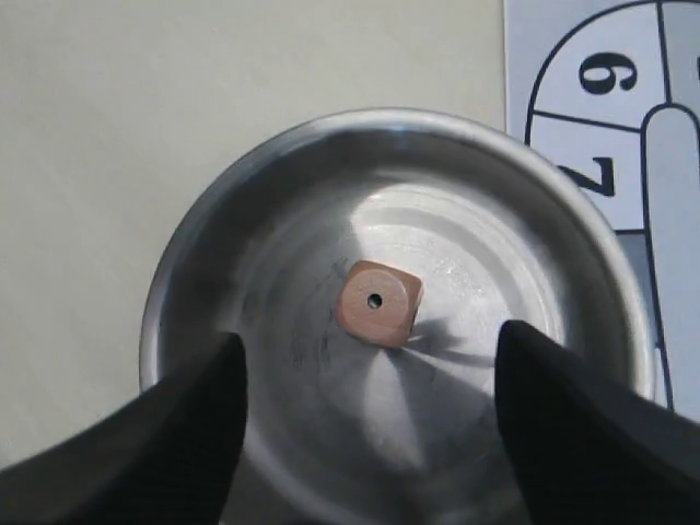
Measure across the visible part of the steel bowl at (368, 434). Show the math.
Real span ≈ 16.7 cm
Opposite edges: (273, 486), (537, 156)
Span in the image = √((537 - 273)² + (486 - 156)²) = 423 px
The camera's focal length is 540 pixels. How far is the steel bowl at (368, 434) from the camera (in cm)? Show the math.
Depth = focal length × real span / span in the image = 540 × 16.7 / 423 = 21.3 cm
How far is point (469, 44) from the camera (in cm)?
24.7
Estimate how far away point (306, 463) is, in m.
0.229
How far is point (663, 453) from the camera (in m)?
0.065
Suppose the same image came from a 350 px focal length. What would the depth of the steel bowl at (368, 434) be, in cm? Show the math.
Depth = focal length × real span / span in the image = 350 × 16.7 / 423 = 13.8 cm
